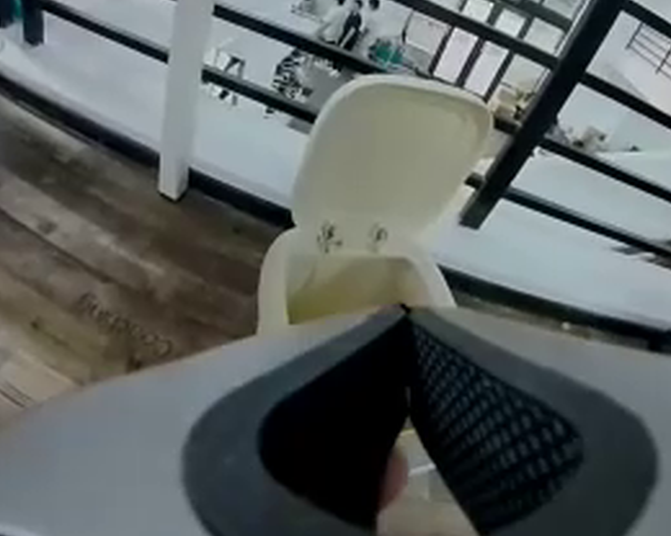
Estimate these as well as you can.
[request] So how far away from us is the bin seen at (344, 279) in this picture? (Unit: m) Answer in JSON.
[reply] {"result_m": 0.581}
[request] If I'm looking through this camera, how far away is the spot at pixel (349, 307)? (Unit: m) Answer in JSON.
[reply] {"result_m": 0.645}
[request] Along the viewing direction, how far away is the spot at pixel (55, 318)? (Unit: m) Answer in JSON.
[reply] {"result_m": 0.708}
